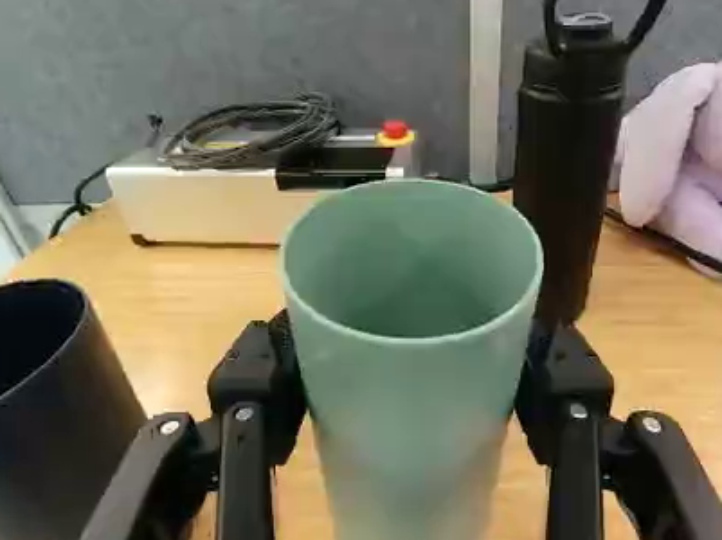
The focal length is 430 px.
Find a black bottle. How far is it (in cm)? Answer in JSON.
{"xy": [575, 69], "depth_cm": 25.7}
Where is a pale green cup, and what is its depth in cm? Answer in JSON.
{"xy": [411, 278], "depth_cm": 16.2}
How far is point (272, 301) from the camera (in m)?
0.413
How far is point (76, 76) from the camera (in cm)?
60.8
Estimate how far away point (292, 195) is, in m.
0.446
